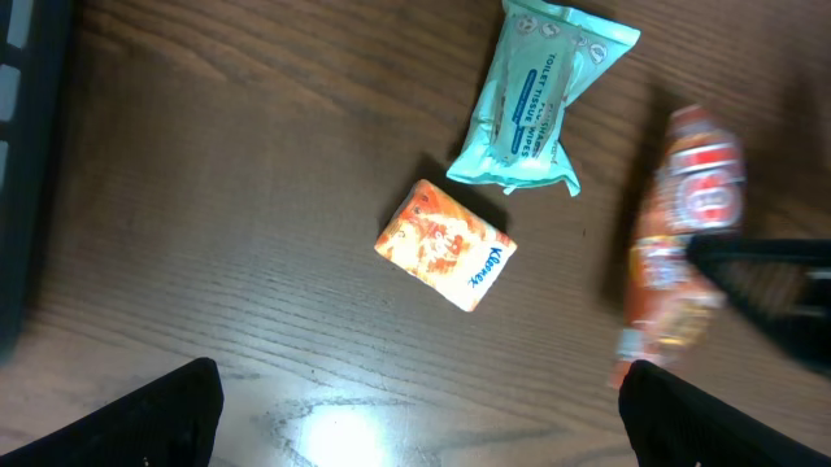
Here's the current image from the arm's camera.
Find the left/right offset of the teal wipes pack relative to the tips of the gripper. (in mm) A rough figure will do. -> right: 83
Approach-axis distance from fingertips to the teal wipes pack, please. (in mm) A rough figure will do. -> 195
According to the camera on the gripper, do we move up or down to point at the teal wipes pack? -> up
